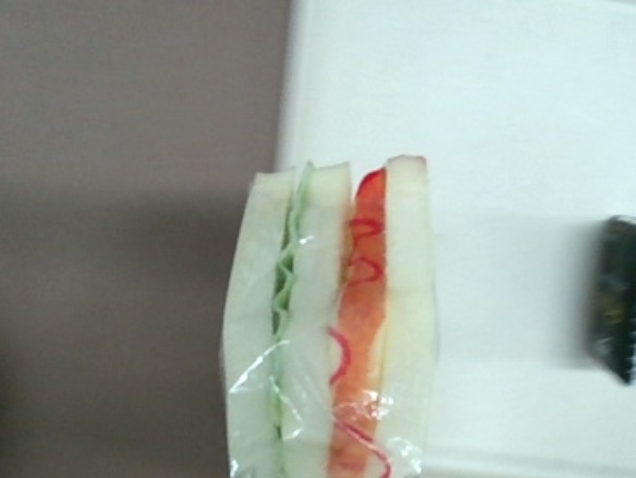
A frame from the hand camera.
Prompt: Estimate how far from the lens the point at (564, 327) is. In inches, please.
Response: 13.1 in

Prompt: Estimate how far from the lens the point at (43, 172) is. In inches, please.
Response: 14.0 in

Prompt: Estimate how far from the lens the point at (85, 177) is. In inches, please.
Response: 13.9 in

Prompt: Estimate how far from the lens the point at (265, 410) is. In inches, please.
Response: 4.9 in

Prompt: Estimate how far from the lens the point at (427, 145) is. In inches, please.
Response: 13.0 in

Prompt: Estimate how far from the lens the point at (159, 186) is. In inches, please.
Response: 13.8 in

